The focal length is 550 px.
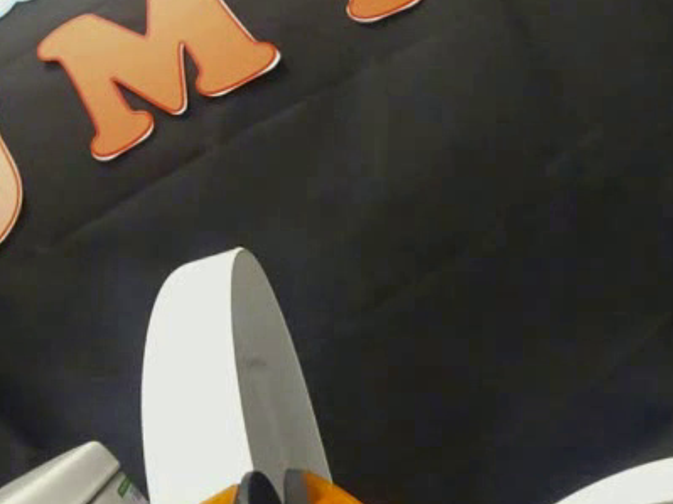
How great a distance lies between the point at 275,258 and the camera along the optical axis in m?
0.956

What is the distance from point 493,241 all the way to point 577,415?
437mm

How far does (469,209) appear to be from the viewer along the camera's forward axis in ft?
3.268

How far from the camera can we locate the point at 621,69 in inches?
40.91

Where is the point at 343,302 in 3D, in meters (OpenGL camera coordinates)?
(0.013, -0.101, -0.961)

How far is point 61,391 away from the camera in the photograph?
949mm

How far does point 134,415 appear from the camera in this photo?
3.124 ft

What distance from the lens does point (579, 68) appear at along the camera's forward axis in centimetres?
103.8

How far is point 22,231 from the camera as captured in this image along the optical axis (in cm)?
93.7

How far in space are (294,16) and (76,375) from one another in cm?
91.1

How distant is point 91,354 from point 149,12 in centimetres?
78.6

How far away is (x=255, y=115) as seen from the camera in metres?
0.979

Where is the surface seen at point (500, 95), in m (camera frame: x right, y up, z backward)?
(0.329, 0.354, -1.025)

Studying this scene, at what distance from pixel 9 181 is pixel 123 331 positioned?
410 mm

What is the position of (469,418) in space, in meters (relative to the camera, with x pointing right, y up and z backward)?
(0.255, -0.353, -0.971)

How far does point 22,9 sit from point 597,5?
1.273 m

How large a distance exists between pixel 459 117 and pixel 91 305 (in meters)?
0.801

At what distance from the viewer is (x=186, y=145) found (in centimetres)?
96.4
